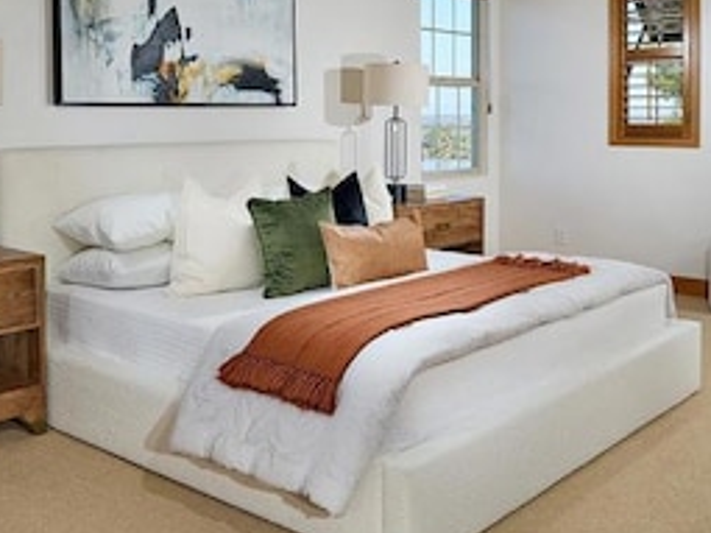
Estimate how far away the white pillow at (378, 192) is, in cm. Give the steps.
Edges: (371, 166), (383, 223)
True size ≈ 27.1 cm
Size in the image = √((383 - 371)² + (223 - 166)²) = 58 px
Focal length ≈ 930 px
Depth = focal length · true size / size in the image = 930 · 27.1 / 58 = 434.5 cm
